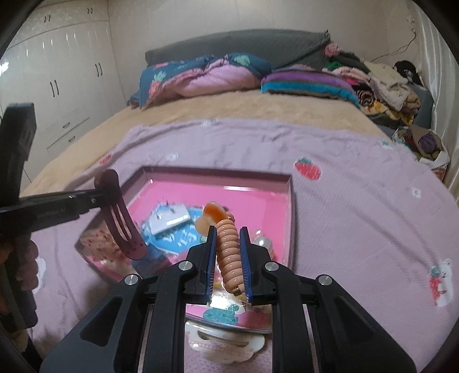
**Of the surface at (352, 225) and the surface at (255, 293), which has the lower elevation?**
Of the surface at (352, 225) and the surface at (255, 293), the surface at (352, 225) is lower.

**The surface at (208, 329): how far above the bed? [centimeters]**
Relative to the bed, the height of the surface at (208, 329) is 1.7 cm.

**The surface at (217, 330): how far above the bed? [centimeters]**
The surface at (217, 330) is 1.7 cm above the bed.

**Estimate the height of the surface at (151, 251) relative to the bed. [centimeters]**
The surface at (151, 251) is 2.0 cm above the bed.

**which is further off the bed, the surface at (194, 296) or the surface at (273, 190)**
Of the surface at (194, 296) and the surface at (273, 190), the surface at (194, 296) is higher.

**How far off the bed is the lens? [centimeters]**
The camera is 19.3 cm above the bed.

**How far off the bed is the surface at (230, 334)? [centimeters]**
Measured up from the bed, the surface at (230, 334) is at 1.6 cm.

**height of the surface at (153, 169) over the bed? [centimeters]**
Measured up from the bed, the surface at (153, 169) is at 2.3 cm.

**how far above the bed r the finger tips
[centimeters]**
To bring its tips level with the bed, the hand must descend 8.3 cm.

